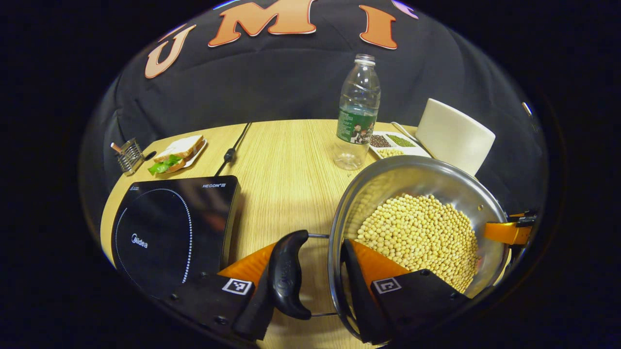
measured depth of the spot at pixel 423,208 (m) = 0.190
the spot at pixel 211,233 depth from viewpoint (m) = 0.119
camera-to-spot at pixel 197,131 distance (m) = 0.409
the spot at pixel 254,160 z distance from camera (m) = 0.294
lens-to-spot at pixel 359,208 distance (m) = 0.174
the spot at pixel 233,214 depth estimate (m) = 0.149
the spot at pixel 423,208 ↔ the spot at pixel 211,233 distance (m) = 0.287
the spot at pixel 267,122 / the spot at pixel 359,208 distance (m) = 0.404
